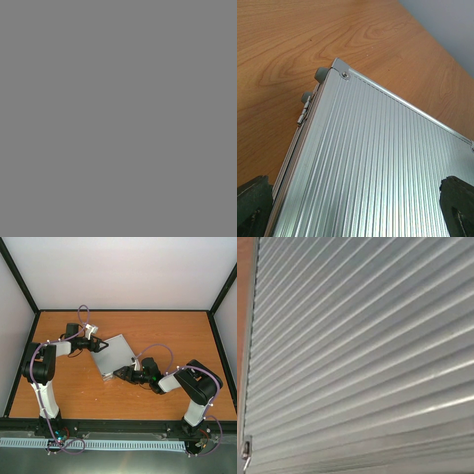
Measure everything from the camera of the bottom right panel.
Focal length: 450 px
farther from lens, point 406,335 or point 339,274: point 339,274
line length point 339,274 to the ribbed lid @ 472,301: 5.0 cm
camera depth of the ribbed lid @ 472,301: 6.4 cm
